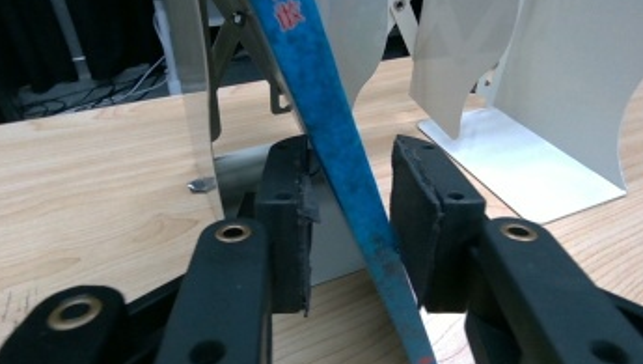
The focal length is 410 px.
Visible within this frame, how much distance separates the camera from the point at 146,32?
186.4 cm

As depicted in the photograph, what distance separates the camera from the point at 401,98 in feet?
1.262

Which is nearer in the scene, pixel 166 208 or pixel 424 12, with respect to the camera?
pixel 166 208

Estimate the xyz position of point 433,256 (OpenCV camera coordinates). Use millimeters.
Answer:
(23, 15, 82)

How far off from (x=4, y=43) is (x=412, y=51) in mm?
1910

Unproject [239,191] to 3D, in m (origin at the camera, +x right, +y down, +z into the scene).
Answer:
(-0.055, 0.006, 0.274)

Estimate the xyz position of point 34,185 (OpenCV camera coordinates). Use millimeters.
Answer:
(-198, 3, 279)

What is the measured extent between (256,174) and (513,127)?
0.218 metres

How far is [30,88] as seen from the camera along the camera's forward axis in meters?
1.767

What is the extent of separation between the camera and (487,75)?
1.153 ft

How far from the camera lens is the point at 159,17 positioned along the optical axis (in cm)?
157.5

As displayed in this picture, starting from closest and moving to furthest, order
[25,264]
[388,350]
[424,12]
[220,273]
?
[220,273], [388,350], [25,264], [424,12]

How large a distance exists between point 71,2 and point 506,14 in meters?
1.910

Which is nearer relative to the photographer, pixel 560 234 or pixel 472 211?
pixel 472 211

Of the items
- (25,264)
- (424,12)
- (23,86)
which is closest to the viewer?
(25,264)

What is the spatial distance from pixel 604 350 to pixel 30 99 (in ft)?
6.913

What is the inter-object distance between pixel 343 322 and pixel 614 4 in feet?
0.850

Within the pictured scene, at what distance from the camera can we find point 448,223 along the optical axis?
7.8 centimetres

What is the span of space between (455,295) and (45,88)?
213.6 cm

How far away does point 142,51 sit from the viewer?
1914 mm

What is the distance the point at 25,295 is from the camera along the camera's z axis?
0.209 metres

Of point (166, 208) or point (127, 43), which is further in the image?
point (127, 43)

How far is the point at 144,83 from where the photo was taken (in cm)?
183.1
